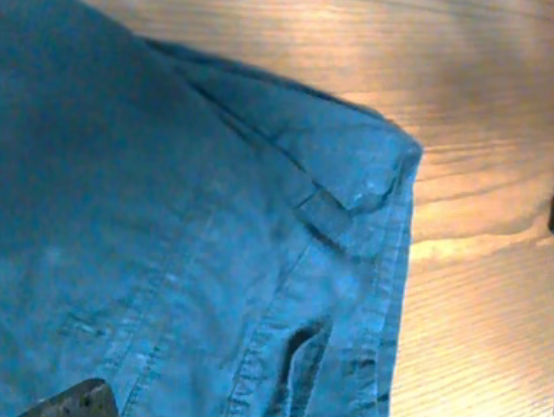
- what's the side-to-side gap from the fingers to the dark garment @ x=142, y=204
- left: 4.2 inches
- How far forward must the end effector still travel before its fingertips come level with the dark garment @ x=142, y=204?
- 6.6 inches
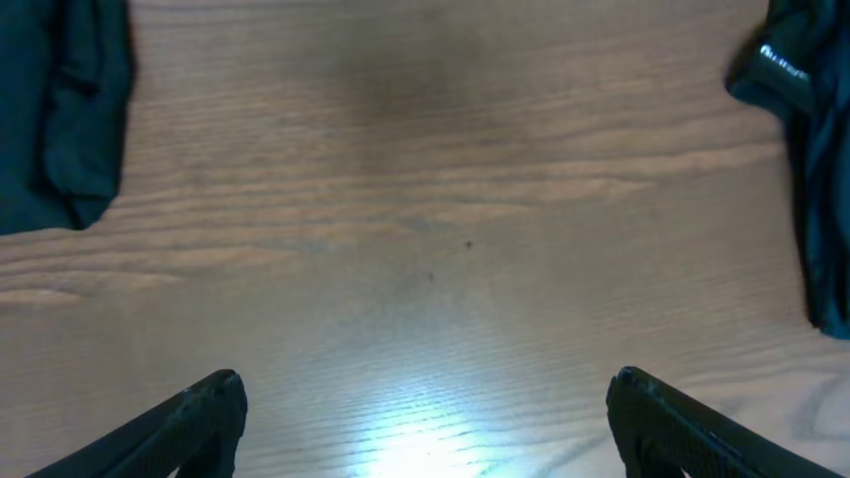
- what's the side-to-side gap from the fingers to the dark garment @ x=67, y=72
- left: 9.9 inches
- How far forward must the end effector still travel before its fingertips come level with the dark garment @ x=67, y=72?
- 9.8 inches
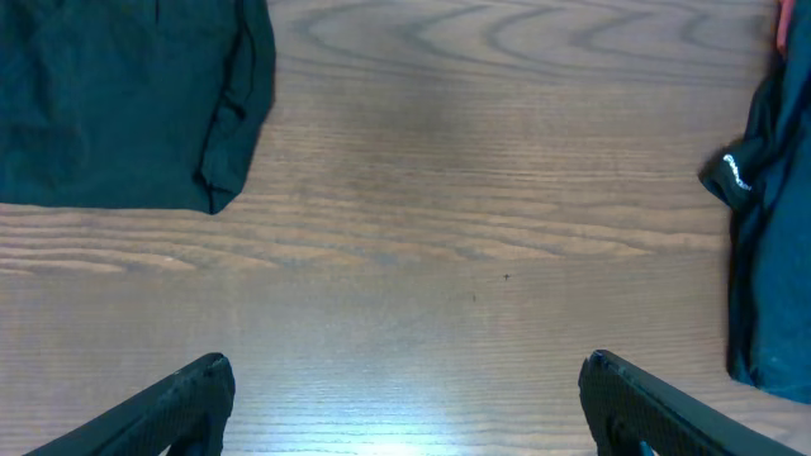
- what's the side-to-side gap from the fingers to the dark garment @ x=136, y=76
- left: 9.7 inches
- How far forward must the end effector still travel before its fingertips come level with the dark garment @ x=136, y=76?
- 12.5 inches
